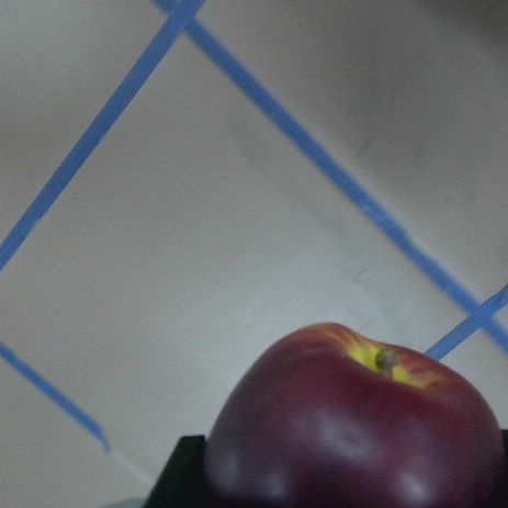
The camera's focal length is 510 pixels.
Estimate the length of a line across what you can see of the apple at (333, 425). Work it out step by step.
True size ≈ 8.0 cm
Endpoints: (214, 425), (497, 425)
Size in pixels = 497 − 214 = 283 px
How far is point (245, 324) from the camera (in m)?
0.321
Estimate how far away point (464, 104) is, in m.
0.269
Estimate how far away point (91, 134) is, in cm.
29.5
